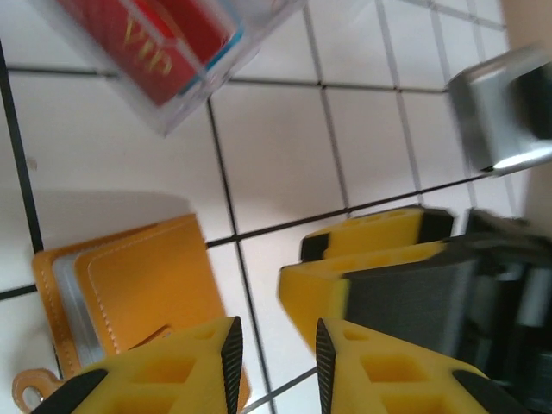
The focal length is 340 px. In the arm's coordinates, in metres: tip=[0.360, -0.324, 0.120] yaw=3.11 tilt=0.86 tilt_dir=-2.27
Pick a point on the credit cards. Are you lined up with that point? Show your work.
Credit cards: pixel (147, 35)
Spot straight below the gripper: (181, 308)
Error right in the picture ≈ -0.024 m
Error up in the picture ≈ 0.125 m
Picture right, in the arm's axes = (cos(yaw), sin(yaw)) = (cos(3.11), sin(3.11)) = (-1.000, 0.032)
Picture up, in the arm's axes = (-sin(yaw), cos(yaw)) = (-0.032, -1.000)
Move = error right × picture right + error up × picture up = -0.024 × (-1.000, 0.032) + 0.125 × (-0.032, -1.000) = (0.020, -0.126) m
New position = tip + move = (0.360, -0.324) + (0.020, -0.126) = (0.380, -0.450) m
Distance to move = √(0.020² + (-0.126)²) = 0.128 m
Lined up (within 0.02 m)? 0.128 ≥ 0.02, so no
